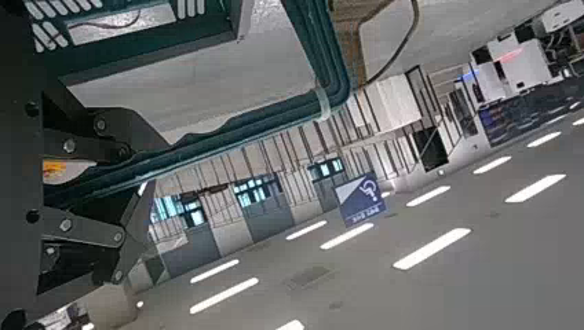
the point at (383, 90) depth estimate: 4.75 m
